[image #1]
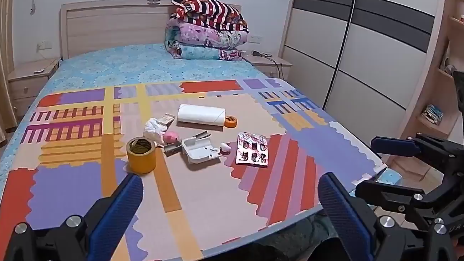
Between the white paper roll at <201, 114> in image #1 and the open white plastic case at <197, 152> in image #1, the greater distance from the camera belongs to the white paper roll.
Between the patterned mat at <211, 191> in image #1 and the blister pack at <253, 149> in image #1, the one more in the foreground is the patterned mat.
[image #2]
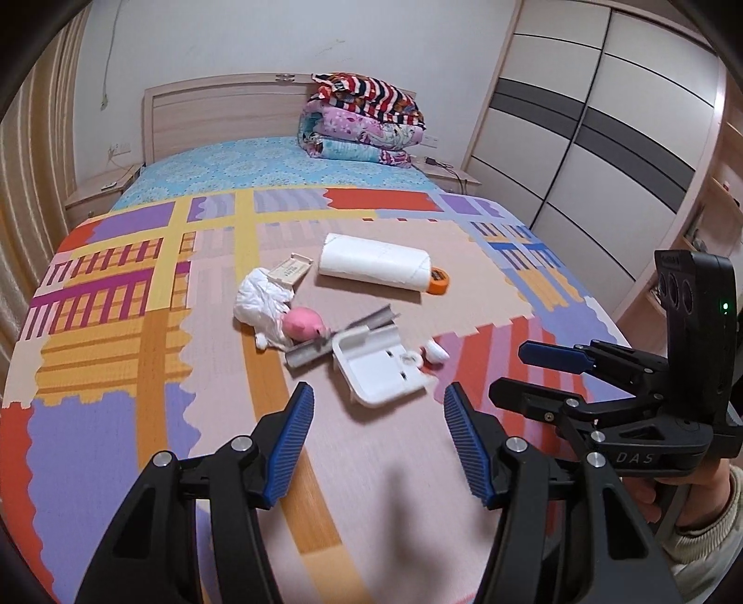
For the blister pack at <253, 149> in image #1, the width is 6.2 cm.
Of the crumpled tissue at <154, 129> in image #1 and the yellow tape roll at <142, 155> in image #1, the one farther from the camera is the crumpled tissue.
